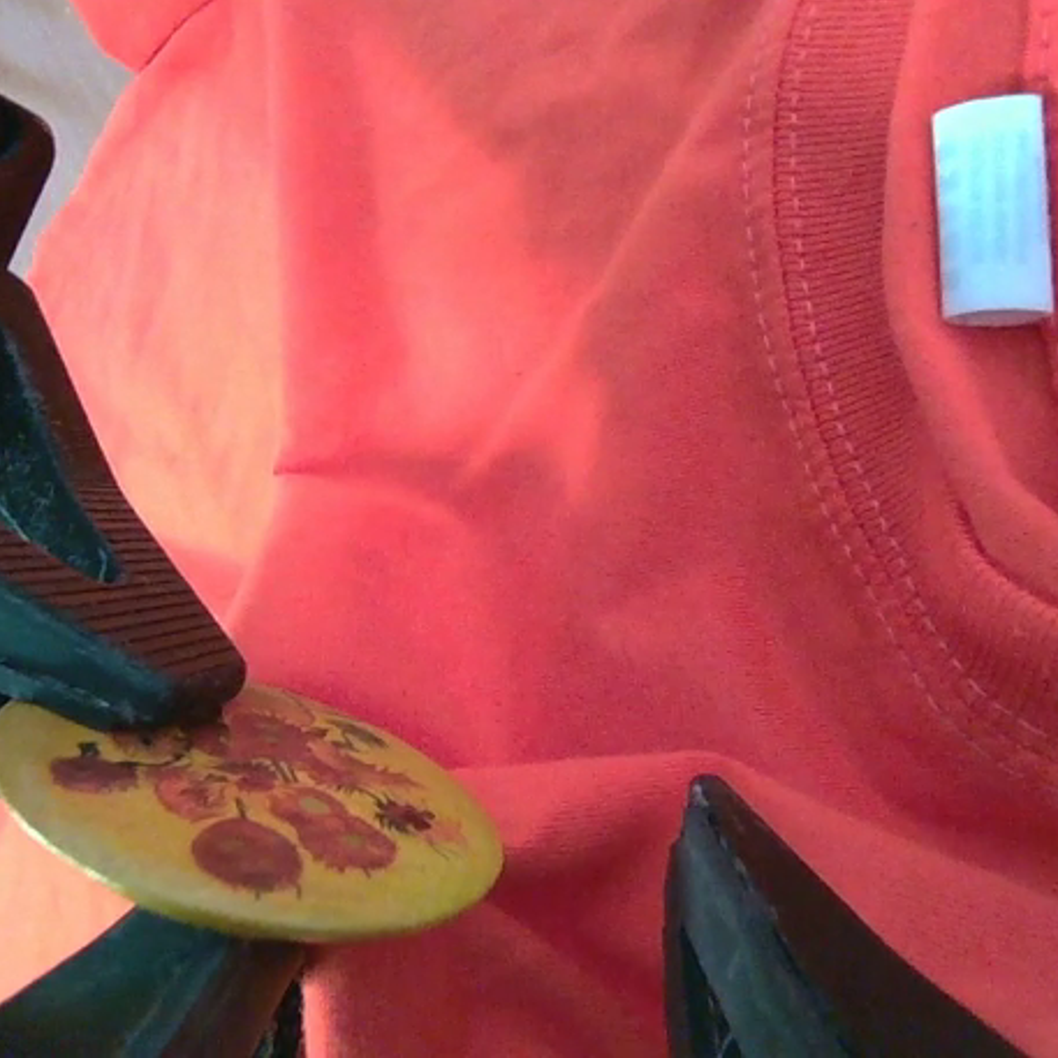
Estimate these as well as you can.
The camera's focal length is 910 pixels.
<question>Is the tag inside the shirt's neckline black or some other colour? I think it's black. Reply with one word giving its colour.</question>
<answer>White</answer>
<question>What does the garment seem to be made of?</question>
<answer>It seems to be made of soft knitted fabric, probably cotton.</answer>
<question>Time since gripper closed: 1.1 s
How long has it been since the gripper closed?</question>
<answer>1.1 seconds</answer>
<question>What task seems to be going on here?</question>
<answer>Handling a round floral disc over a shirt</answer>
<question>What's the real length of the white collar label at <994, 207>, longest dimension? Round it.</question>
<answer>1 inch</answer>
